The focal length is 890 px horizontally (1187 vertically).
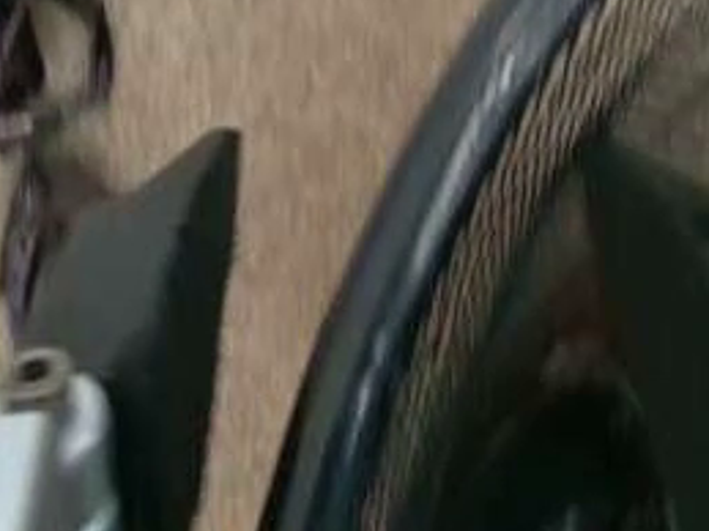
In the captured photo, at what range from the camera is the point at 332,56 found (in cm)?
36.0

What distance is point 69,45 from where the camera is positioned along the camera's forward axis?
354 mm

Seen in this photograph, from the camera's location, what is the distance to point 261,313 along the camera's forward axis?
13.46 inches

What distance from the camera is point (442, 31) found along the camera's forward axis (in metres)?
0.363

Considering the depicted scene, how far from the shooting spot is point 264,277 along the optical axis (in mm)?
345

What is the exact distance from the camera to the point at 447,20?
364 mm

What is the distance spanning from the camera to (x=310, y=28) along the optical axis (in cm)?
36.2
